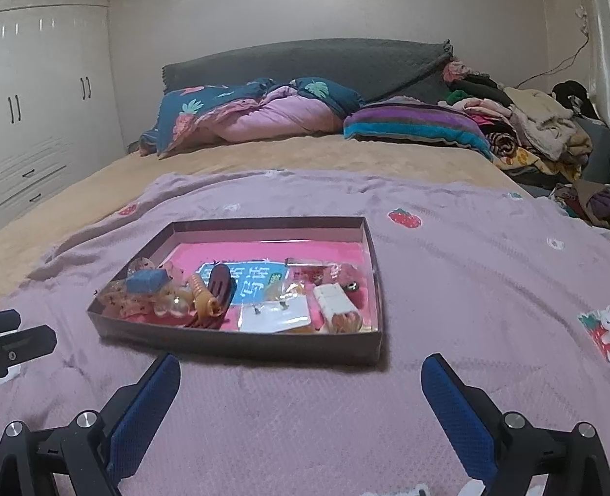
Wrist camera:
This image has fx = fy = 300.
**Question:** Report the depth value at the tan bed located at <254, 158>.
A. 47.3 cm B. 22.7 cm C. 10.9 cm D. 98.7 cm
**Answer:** D. 98.7 cm

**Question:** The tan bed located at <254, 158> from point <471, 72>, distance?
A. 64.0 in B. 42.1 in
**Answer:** A. 64.0 in

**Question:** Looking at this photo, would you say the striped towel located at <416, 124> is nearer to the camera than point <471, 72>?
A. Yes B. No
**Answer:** A. Yes

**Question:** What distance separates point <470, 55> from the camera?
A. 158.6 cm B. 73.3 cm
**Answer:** A. 158.6 cm

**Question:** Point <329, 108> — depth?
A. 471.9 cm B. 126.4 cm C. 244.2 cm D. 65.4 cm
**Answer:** B. 126.4 cm

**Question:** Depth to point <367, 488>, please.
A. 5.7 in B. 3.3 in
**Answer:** A. 5.7 in

